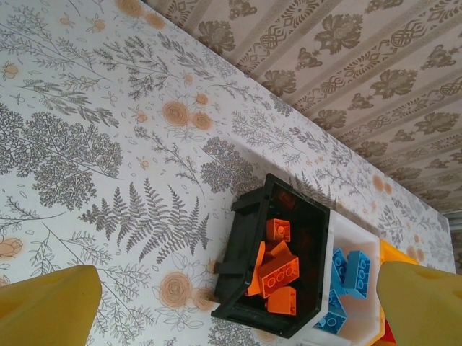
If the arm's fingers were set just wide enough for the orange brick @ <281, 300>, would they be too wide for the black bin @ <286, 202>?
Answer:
no
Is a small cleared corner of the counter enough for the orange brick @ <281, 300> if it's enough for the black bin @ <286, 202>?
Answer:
yes
